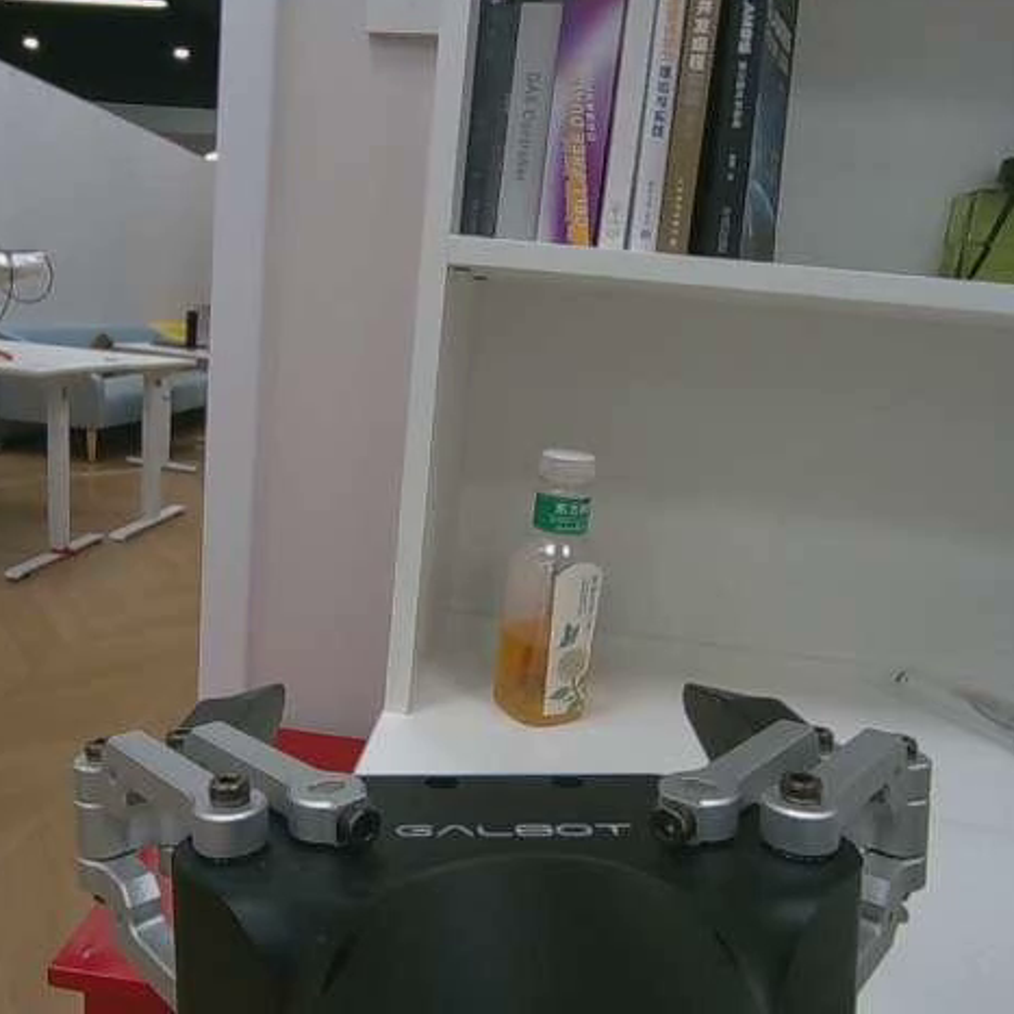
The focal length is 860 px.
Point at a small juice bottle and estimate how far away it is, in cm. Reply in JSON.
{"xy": [552, 580], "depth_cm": 61.4}
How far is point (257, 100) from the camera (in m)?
0.796
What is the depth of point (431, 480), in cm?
62.0
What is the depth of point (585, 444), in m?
0.817
